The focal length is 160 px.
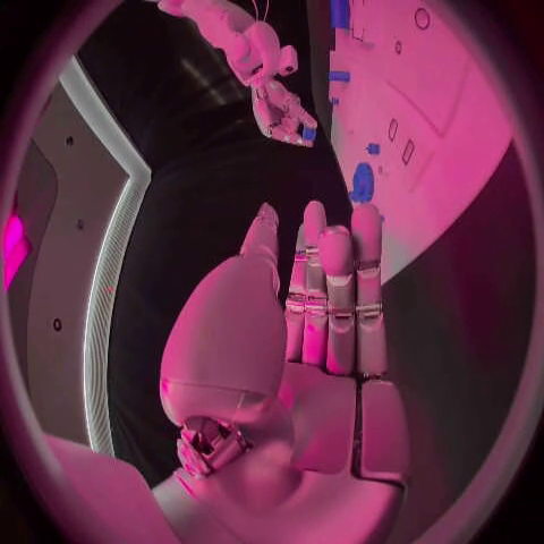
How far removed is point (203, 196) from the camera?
871mm

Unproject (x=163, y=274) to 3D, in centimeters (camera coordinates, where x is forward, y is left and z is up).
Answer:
(80.1, 67.9, -0.8)

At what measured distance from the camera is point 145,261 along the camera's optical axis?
87.2 centimetres

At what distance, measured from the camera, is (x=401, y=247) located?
0.163 m

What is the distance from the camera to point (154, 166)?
3.854ft

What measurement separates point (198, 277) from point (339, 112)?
2.564 ft

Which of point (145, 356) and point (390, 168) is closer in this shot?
point (390, 168)

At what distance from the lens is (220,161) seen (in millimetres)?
923

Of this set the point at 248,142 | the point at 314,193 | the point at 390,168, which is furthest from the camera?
the point at 248,142

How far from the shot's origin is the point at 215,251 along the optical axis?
0.750 m

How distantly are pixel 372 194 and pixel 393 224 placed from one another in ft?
0.226

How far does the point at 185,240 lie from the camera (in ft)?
2.690

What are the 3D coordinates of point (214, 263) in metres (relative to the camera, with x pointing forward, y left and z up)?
(0.730, 0.297, 0.038)

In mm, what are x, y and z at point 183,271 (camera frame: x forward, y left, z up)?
(772, 511, 8)

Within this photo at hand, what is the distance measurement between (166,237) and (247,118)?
0.878m

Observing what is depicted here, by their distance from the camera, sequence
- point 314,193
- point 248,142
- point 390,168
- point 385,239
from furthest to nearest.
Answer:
point 248,142
point 314,193
point 385,239
point 390,168

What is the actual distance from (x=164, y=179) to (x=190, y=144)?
13.30 inches

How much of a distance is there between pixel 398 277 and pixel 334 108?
34.3cm

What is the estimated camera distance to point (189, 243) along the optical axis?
80.6 cm

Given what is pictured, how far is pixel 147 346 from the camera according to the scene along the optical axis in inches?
27.92

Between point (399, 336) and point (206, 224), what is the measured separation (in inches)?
35.32

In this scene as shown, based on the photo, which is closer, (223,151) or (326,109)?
(326,109)

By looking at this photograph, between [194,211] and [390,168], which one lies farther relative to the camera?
[194,211]
